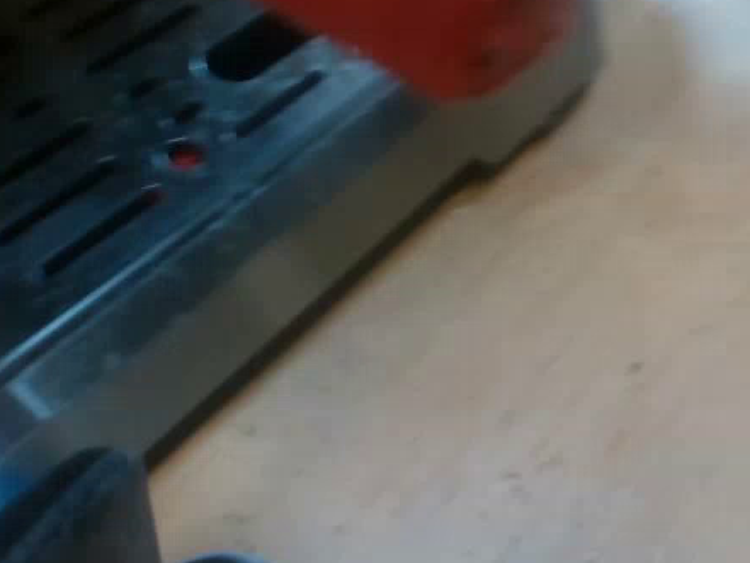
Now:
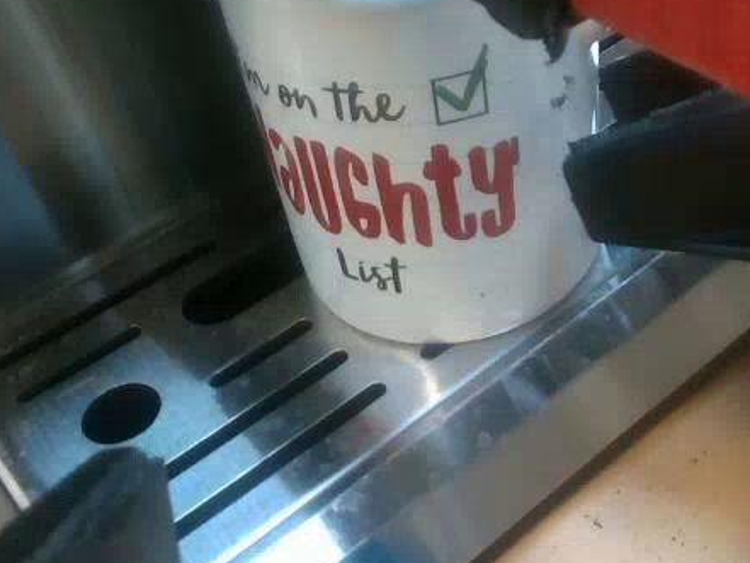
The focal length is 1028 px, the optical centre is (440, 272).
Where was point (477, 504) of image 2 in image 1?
[108, 427]
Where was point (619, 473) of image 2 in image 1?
[272, 379]
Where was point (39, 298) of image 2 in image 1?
out of view
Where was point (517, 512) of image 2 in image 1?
[158, 430]
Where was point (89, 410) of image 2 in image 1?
out of view
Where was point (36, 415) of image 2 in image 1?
out of view
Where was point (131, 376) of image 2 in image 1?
out of view
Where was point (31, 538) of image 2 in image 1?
on the gripper
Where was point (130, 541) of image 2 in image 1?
on the gripper
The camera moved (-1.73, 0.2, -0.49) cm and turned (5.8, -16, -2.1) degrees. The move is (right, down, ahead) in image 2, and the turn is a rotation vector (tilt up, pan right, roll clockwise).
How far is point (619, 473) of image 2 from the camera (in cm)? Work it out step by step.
Match in image 1: (272, 379)
Lens distortion: small
With the camera's turn undone = (272, 379) rotated by (-5.8, 16, 2.1) degrees = (555, 484)
Disparity in x = 555 − 619 = -64 px
Pixels from centre = 555 − 440 = 115 px
Depth = (focal length × move right − pixels from centre × move ahead) ÷ disparity = (1028 × (-1.73) − 115 × (-0.49)) ÷ (-64) = (-1778.44 − (-56.35)) ÷ (-64) = -1722.09 ÷ (-64) = 26.9 cm
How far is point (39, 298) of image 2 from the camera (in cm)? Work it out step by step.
Match in image 1: out of view, so can't triangulate
Depth ≈ 27.8 cm
